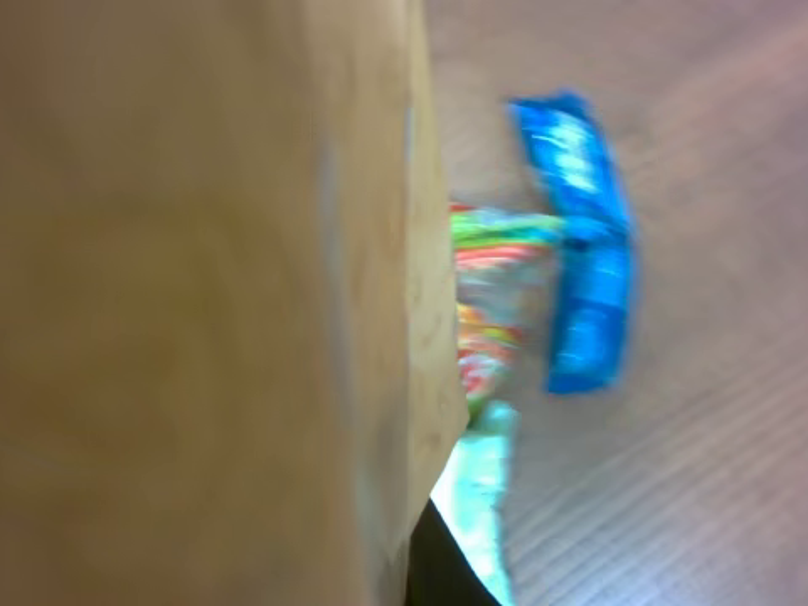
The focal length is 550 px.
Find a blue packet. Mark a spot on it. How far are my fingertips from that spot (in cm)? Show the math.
Where the fingertips would meet: at (381, 500), depth ≈ 9.5 cm
Blue packet: at (568, 152), depth ≈ 34.8 cm
Forward = object depth − fingertip depth = 34.8 − 9.5 = 25.3 cm
Right of the fingertips ≈ 11.9 cm
Down from the fingertips ≈ -12.9 cm
Total distance = √(forward² + right² + down²) = √(25.3² + 11.9² + (-12.9)²) = 30.8 cm
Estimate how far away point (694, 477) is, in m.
0.327
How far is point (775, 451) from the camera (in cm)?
32.3
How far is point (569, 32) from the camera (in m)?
0.356
